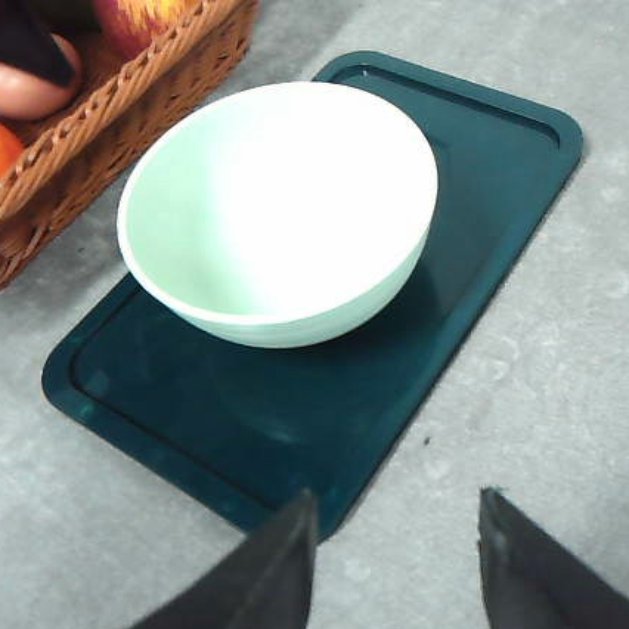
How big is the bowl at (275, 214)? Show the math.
Physical size ≈ 12.7 cm
Edge pixels: (118, 214), (431, 214)
Size in pixels = 431 - 118 = 313 px
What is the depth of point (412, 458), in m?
0.28
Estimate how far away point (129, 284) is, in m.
0.34
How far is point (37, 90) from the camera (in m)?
0.37
